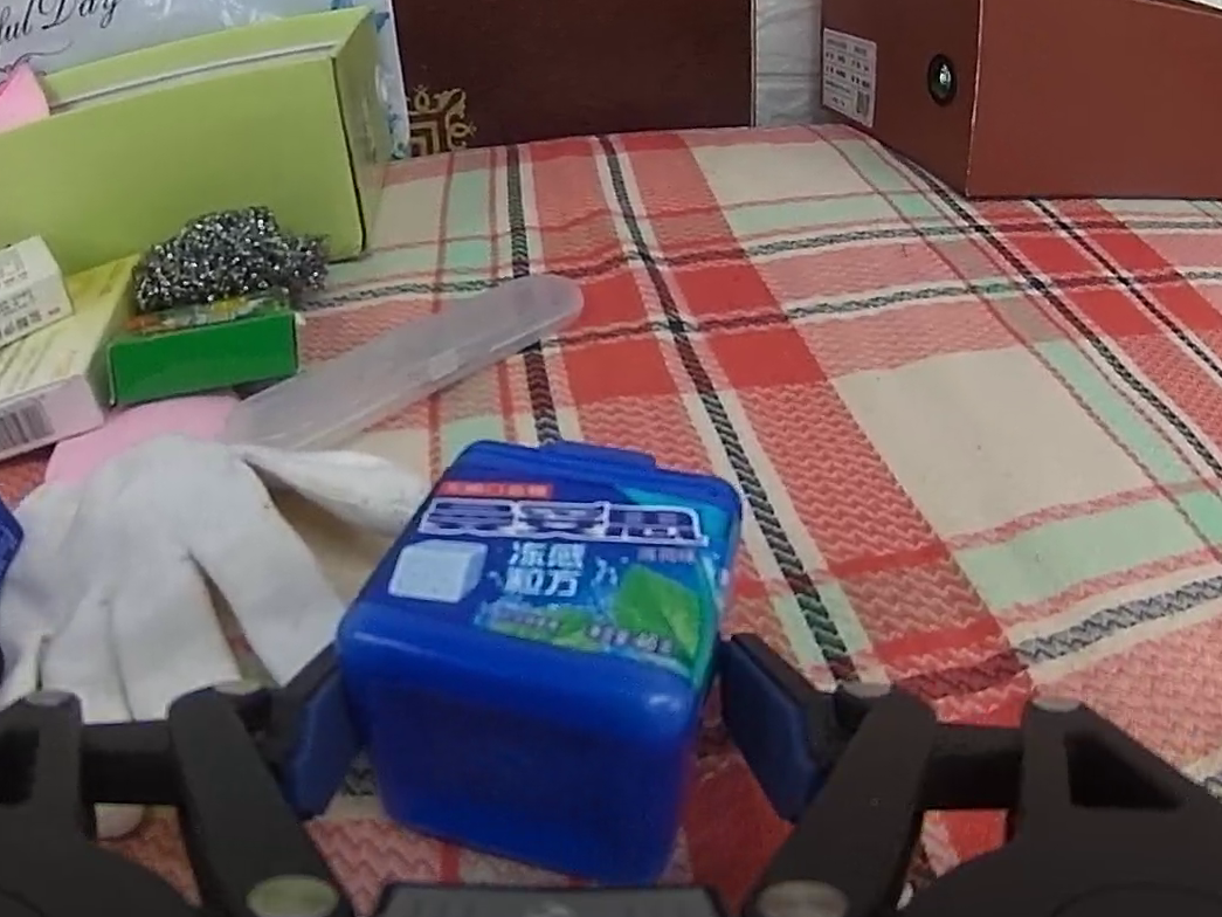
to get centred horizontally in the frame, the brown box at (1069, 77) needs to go left.
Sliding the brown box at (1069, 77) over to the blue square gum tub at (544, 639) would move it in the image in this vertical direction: down.
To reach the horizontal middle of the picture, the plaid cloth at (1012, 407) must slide left.
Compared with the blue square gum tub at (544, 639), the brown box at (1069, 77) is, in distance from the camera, farther.
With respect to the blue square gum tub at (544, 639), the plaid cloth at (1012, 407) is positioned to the right in the frame.
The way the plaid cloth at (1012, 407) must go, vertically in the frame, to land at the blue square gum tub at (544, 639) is down.
